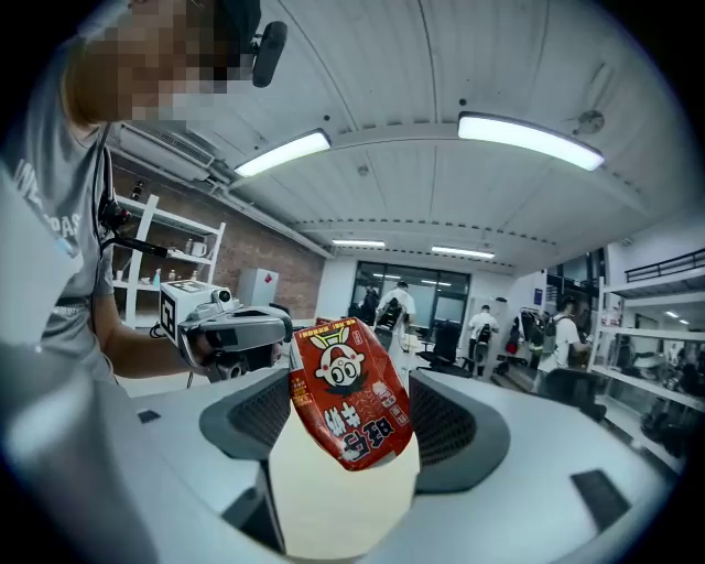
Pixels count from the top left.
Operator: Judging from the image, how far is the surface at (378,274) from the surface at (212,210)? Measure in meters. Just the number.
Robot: 3.67
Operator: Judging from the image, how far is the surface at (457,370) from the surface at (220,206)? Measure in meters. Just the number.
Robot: 4.57
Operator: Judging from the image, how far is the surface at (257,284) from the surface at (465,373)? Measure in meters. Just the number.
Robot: 3.63
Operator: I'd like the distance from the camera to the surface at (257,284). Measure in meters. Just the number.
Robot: 2.60
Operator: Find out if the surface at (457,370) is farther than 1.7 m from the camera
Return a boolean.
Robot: true
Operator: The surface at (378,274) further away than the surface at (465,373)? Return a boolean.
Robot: true
